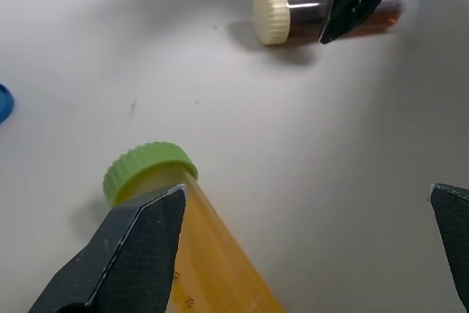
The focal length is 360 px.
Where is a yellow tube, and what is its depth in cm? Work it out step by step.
Location: (232, 299)
Edges: (178, 312), (251, 265)
Span in the image = sqrt((251 - 178)**2 + (312 - 265)**2) = 87 px
True span ~ 2.8 cm
Depth = focal length * true span / span in the image = 360 * 2.8 / 87 = 11.6 cm
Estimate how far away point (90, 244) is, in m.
0.07
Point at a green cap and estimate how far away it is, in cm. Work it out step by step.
Location: (147, 156)
Edges: (103, 182), (187, 155)
Span in the image = sqrt((187 - 103)**2 + (182 - 155)**2) = 88 px
True span ~ 3.2 cm
Depth = focal length * true span / span in the image = 360 * 3.2 / 88 = 13.1 cm
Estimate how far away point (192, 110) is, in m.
0.18
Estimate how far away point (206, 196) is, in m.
0.14
